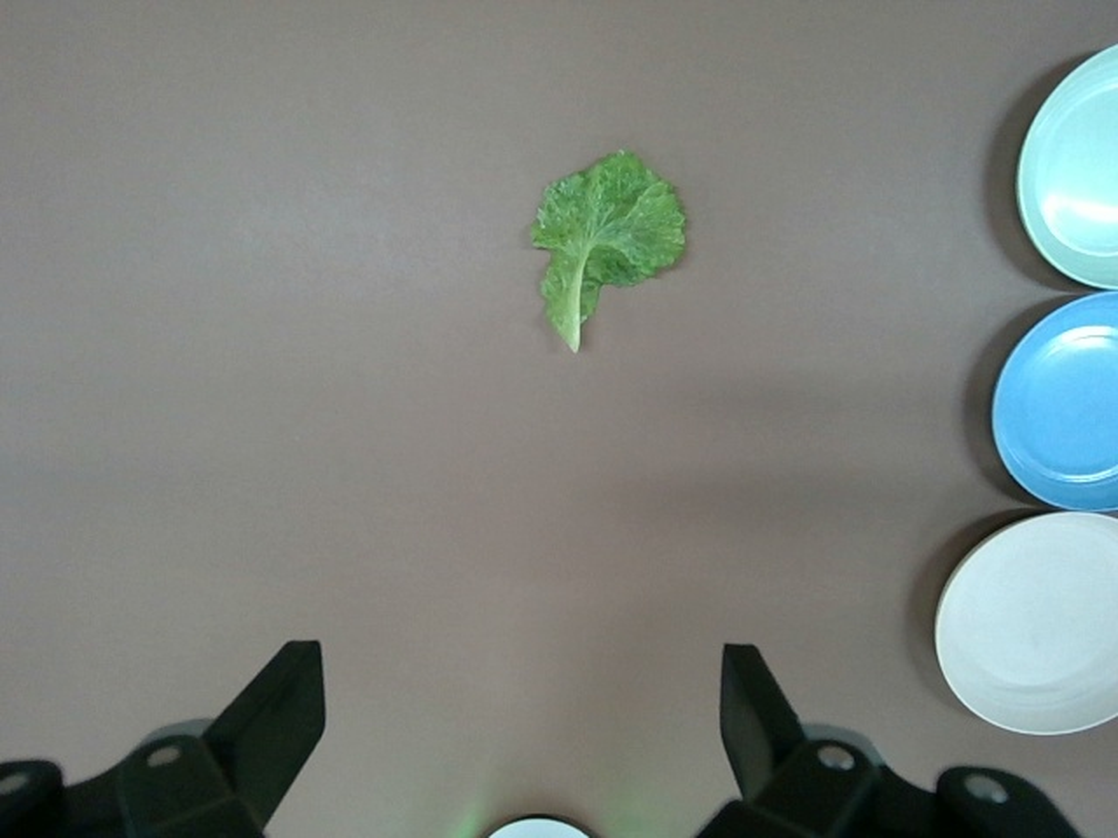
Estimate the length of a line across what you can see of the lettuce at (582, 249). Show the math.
True size ≈ 14.1 cm
Opposite edges: (540, 289), (661, 178)
Size in the image = √((661 − 540)² + (289 − 178)²) = 164 px
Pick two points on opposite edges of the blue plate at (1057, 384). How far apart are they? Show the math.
True size ≈ 17.6 cm
Opposite edges: (1055, 311), (1055, 505)
Size in the image = 505 − 311 = 194 px
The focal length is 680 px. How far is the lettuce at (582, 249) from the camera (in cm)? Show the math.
Depth = focal length × true size ÷ size in the image = 680 × 14.1 ÷ 164 = 58.5 cm
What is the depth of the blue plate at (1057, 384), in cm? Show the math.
Depth = focal length × true size ÷ size in the image = 680 × 17.6 ÷ 194 = 61.7 cm
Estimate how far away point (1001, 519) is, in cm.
64.1
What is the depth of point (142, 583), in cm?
67.4
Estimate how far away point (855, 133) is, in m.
0.580
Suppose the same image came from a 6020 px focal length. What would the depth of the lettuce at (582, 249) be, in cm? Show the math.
Depth = focal length × true size ÷ size in the image = 6020 × 14.1 ÷ 164 = 517.6 cm
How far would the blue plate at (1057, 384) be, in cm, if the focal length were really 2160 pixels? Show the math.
Depth = focal length × true size ÷ size in the image = 2160 × 17.6 ÷ 194 = 196.0 cm
